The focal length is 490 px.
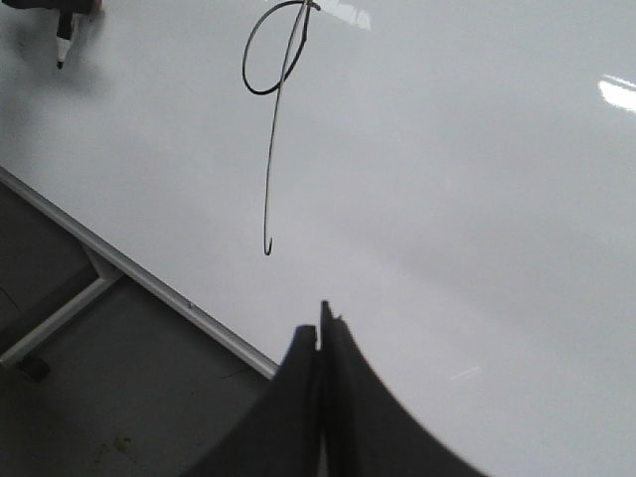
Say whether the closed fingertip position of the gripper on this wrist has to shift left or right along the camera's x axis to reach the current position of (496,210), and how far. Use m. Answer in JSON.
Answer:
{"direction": "right", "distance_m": 0.110}

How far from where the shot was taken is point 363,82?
0.346 meters

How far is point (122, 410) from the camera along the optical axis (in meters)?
1.055

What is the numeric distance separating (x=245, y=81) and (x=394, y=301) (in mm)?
210

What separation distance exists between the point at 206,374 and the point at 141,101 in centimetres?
77.2

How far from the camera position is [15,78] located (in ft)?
1.844

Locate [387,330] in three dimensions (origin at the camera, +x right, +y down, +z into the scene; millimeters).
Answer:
(53, 76, 359)

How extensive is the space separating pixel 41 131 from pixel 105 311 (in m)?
0.708

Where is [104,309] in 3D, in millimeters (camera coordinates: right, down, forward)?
(-497, 195, 1166)

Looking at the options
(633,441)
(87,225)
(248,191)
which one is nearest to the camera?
(633,441)

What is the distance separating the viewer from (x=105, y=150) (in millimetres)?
505

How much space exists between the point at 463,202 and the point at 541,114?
6.8 centimetres

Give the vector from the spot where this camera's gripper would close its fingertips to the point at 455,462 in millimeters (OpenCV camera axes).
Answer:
(15, -2, -54)

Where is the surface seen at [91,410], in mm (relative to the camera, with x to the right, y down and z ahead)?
(-478, 394, 1058)

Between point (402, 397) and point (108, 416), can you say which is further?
point (108, 416)

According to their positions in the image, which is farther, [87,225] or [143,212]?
[87,225]

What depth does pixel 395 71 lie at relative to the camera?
33.2cm

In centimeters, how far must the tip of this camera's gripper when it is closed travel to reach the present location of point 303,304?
28.6

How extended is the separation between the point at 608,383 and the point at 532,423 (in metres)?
0.054

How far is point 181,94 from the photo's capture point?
438 millimetres

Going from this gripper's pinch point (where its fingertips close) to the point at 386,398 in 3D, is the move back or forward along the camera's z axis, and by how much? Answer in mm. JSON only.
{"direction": "back", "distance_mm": 36}

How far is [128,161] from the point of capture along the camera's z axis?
48.9 centimetres

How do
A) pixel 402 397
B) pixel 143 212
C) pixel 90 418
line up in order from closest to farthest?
pixel 402 397 < pixel 143 212 < pixel 90 418

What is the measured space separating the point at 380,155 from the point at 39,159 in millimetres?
426

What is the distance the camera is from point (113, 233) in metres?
0.523

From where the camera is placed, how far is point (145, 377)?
109.1 centimetres

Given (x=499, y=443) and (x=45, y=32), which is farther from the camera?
(x=45, y=32)
